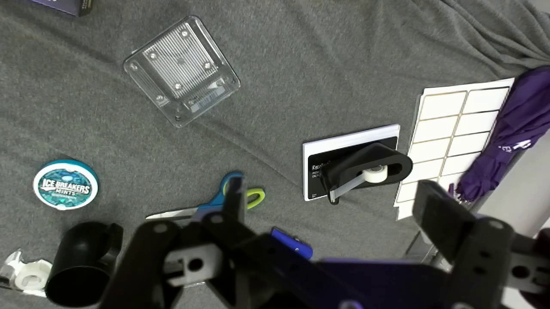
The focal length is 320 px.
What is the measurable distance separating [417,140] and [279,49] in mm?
339

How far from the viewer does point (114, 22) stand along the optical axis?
393 mm

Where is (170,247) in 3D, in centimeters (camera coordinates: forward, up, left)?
(9.9, -2.9, 3.3)

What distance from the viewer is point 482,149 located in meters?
0.684

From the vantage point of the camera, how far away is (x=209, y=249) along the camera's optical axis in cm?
11.0

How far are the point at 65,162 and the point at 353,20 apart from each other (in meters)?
0.468

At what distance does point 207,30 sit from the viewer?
42.7cm

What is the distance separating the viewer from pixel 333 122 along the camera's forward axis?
558mm

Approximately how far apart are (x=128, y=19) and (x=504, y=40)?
0.598 m

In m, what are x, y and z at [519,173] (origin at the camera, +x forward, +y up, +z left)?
(0.680, -0.038, -0.528)

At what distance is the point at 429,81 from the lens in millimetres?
569

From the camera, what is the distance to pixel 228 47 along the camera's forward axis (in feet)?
1.463

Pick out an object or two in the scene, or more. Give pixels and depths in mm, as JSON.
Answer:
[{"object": "flat pack", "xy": [343, 142], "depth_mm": 569}, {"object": "tape dispenser", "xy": [363, 161], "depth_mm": 536}]

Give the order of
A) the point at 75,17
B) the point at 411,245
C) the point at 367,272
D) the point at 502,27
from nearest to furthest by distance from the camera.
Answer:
the point at 367,272
the point at 75,17
the point at 502,27
the point at 411,245

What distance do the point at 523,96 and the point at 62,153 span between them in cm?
79.3

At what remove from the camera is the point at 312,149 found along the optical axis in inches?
22.10

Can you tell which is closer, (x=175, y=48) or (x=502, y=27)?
(x=175, y=48)

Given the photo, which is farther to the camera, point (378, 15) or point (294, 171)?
point (294, 171)
